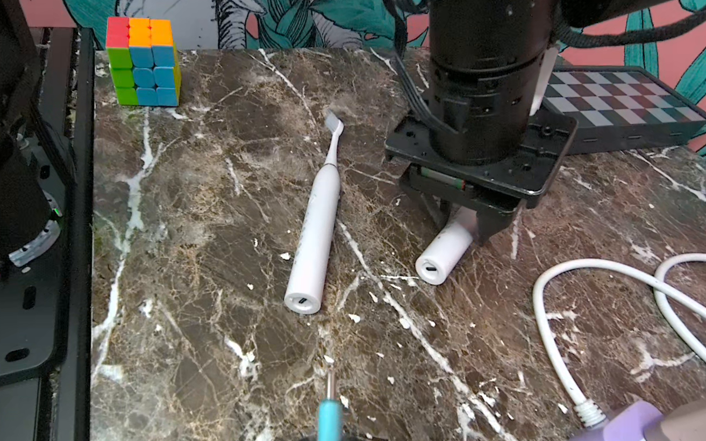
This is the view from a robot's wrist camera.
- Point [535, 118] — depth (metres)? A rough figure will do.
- 0.25 metres
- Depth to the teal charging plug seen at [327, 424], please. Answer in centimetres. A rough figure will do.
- 9 centimetres
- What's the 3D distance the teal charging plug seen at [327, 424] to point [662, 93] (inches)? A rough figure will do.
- 25 inches
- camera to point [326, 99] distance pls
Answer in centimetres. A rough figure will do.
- 43 centimetres
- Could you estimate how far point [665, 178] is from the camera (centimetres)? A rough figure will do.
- 47 centimetres
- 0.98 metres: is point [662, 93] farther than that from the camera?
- No
